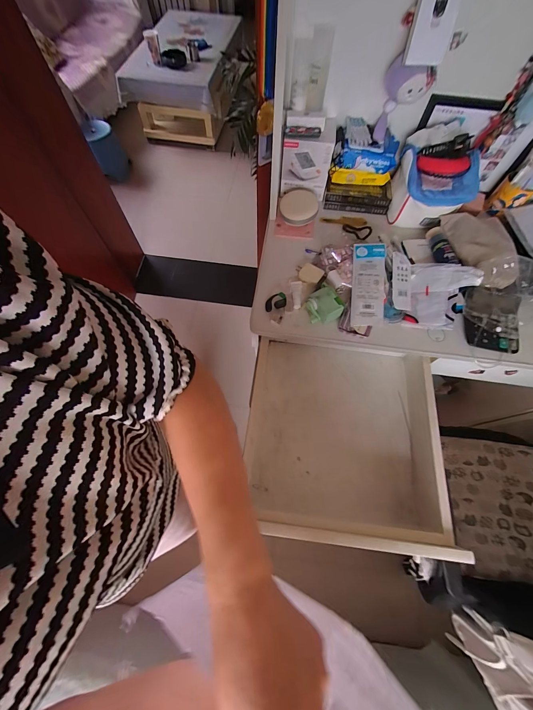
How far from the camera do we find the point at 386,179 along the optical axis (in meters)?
0.759

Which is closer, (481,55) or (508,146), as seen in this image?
(481,55)

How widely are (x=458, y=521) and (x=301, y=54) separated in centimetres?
126.4

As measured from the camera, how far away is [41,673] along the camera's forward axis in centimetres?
16.2

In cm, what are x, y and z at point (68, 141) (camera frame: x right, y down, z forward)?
(-82.9, -89.4, 113.4)

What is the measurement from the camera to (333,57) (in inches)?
23.84

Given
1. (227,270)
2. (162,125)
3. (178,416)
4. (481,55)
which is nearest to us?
(178,416)

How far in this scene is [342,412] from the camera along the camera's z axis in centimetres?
70.8

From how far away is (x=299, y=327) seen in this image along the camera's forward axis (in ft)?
2.128

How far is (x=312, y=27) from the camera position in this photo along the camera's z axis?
0.548 metres

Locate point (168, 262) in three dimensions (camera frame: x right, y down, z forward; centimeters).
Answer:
(-64.2, -60.3, 177.6)

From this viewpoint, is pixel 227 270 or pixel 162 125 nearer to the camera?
pixel 227 270

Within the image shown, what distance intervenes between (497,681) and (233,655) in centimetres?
84.3

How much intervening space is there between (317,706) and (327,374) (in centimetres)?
60.3

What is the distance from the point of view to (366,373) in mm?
735

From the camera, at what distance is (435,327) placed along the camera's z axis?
2.059ft

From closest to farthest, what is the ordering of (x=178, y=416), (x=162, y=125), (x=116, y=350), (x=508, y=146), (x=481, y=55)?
1. (x=116, y=350)
2. (x=178, y=416)
3. (x=481, y=55)
4. (x=508, y=146)
5. (x=162, y=125)

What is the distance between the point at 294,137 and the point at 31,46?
0.999m

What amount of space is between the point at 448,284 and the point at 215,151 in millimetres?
2154

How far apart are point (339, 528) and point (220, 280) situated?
5.130ft

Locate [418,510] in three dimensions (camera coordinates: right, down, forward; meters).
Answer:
(0.340, 0.346, 0.605)

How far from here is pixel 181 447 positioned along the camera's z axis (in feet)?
0.807

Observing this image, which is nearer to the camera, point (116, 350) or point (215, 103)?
point (116, 350)
